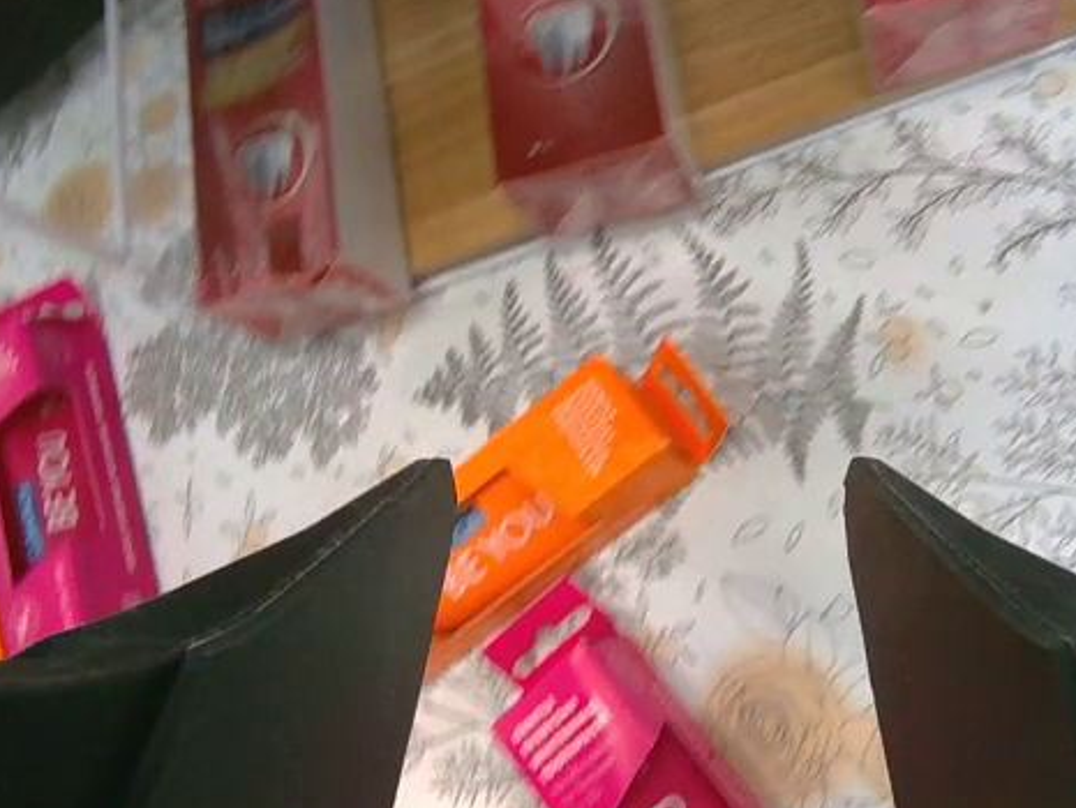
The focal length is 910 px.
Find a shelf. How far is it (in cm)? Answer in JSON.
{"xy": [746, 10], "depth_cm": 30.9}
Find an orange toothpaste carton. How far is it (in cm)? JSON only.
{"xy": [571, 483], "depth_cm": 26.3}
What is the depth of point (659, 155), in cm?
26.6
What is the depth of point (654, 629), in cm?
28.0
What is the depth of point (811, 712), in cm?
26.1
